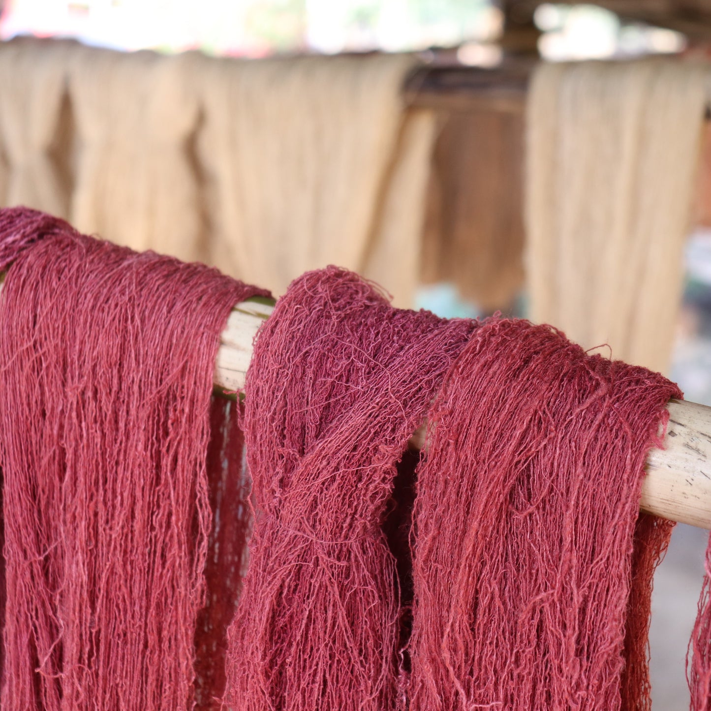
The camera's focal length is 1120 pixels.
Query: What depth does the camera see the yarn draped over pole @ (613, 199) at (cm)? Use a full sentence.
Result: From the viewpoint of this photo, the yarn draped over pole @ (613, 199) is 119.4cm away.
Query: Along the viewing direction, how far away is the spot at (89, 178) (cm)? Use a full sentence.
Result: The depth at the spot at (89, 178) is 140.3cm.
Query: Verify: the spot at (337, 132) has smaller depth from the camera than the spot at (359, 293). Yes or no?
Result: no
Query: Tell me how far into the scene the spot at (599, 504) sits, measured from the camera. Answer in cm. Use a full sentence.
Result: From the viewpoint of this photo, the spot at (599, 504) is 72.4cm away.
